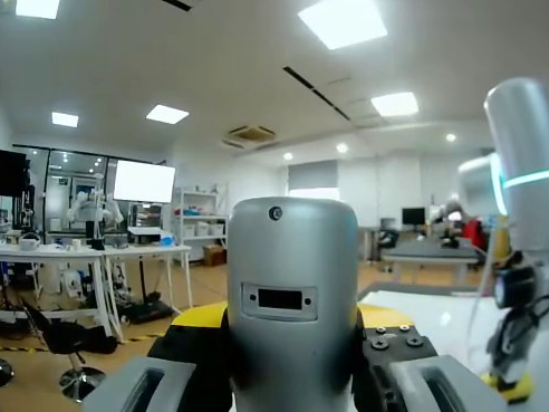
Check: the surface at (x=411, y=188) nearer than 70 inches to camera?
No.
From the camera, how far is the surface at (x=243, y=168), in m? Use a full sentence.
From where the picture was taken, the surface at (x=243, y=168) is about 5.69 meters away.
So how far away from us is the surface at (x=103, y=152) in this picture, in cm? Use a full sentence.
The range from the camera to the surface at (x=103, y=152) is 429 centimeters.
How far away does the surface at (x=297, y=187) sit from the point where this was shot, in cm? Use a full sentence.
Along the camera's viewing axis, the surface at (x=297, y=187) is 594 centimeters out.
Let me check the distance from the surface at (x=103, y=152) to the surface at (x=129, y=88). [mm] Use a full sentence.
The Euclidean distance from the surface at (x=103, y=152) to the surface at (x=129, y=88) measures 2733 millimeters.
